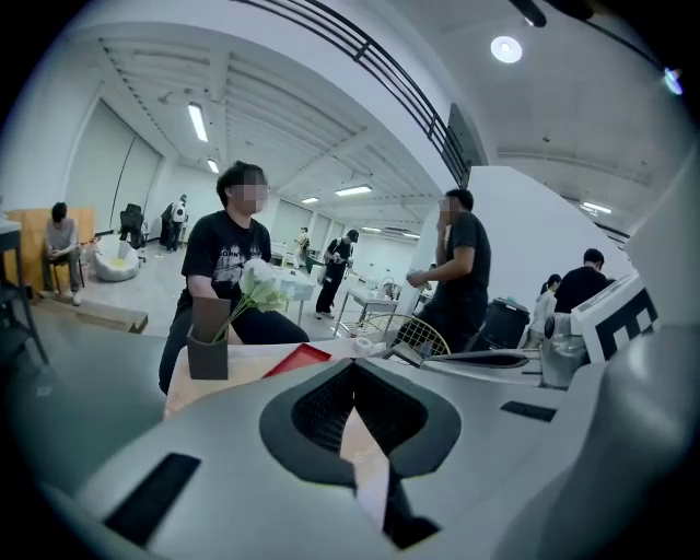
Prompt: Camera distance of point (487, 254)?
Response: approximately 30.4 in

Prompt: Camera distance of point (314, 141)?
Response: approximately 84.8 in

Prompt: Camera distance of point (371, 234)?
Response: approximately 218.9 in

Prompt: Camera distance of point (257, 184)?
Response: approximately 24.2 in

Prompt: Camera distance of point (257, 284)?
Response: approximately 12.4 in

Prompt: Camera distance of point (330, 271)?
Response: approximately 107.7 in

